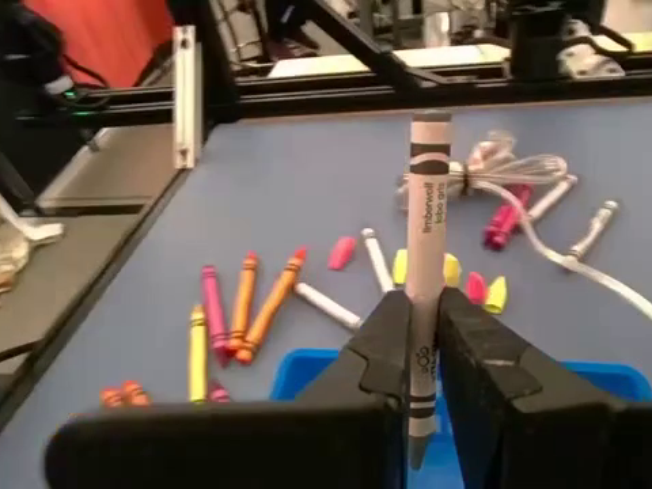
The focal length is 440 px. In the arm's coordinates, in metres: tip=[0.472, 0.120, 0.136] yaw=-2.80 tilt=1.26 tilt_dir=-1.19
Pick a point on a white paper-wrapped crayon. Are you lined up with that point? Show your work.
White paper-wrapped crayon: at (425, 204)
Spot straight below the gripper: (422, 318)
Gap right in the image ≈ 0.003 m
Gap up in the image ≈ 0.005 m
Image right, in the arm's axes = (cos(yaw), sin(yaw)) = (cos(-2.80), sin(-2.80)) = (-0.942, -0.335)
Image up, in the arm's axes = (-sin(yaw), cos(yaw)) = (0.335, -0.942)
Move = gap right × image right + gap up × image up = 0.003 × (-0.942, -0.335) + 0.005 × (0.335, -0.942) = (-0.001, -0.006) m
Goal = tip + move = (0.472, 0.120) + (-0.001, -0.006) = (0.471, 0.114) m
Length of the move = √((-0.001)² + (-0.006)²) = 0.006 m
Lined up (within 0.02 m)? 0.006 < 0.02, so yes
